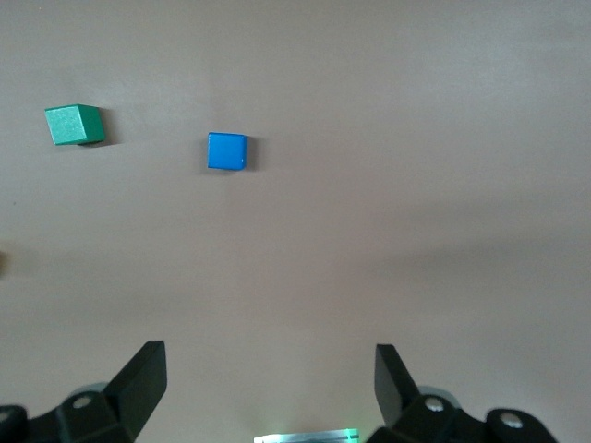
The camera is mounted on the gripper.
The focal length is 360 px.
Report the depth value at the spot at (428, 276). Roughly is fine.
Approximately 59 cm

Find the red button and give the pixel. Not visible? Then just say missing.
missing

Say the depth of the spot at (127, 323). Roughly is fine.
Approximately 61 cm

Give a pixel on the blue cube, and its distance along the optical axis in cm. Not visible? Then just say missing.
(226, 150), 50 cm

